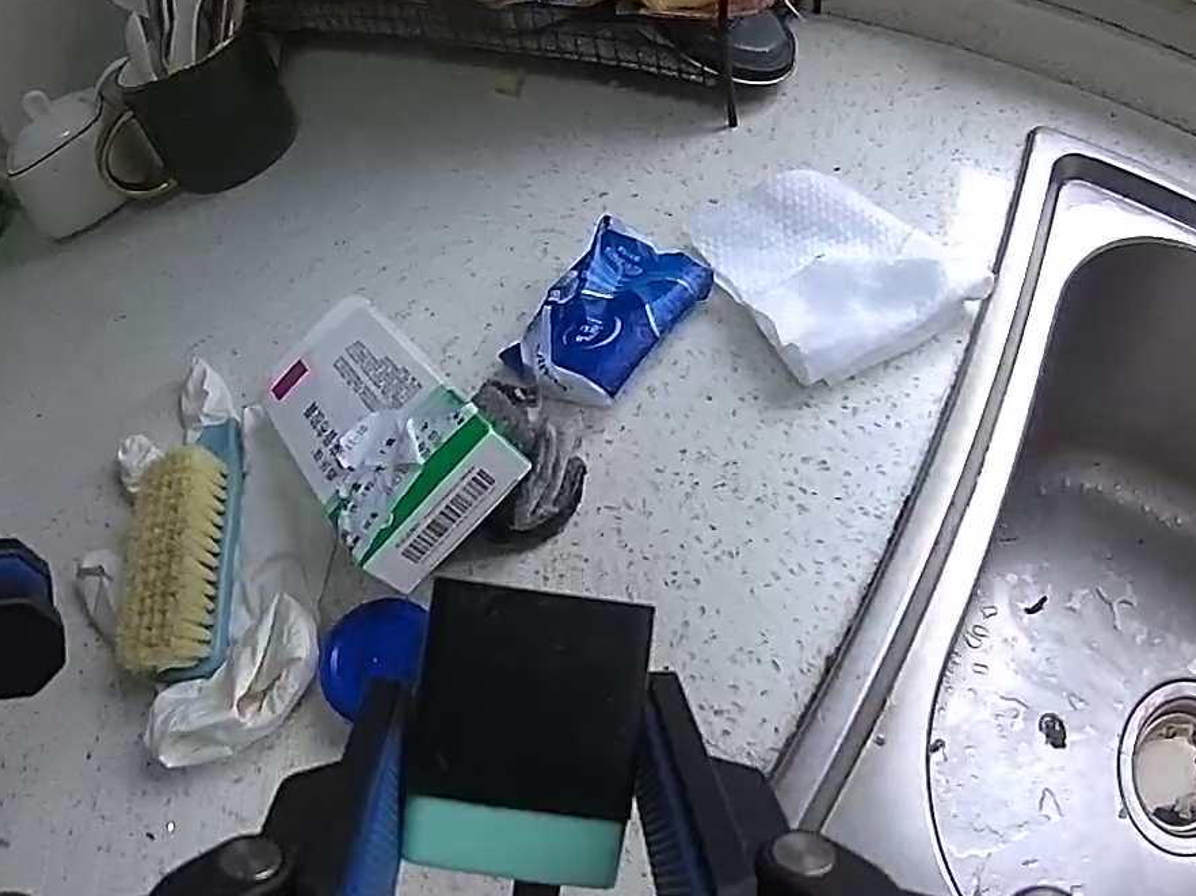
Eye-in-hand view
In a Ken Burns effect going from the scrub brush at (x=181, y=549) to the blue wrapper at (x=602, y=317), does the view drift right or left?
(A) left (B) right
B
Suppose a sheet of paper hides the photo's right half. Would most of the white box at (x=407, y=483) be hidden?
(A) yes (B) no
B
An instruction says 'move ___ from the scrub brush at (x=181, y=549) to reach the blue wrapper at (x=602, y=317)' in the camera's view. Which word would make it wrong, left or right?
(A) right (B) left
B
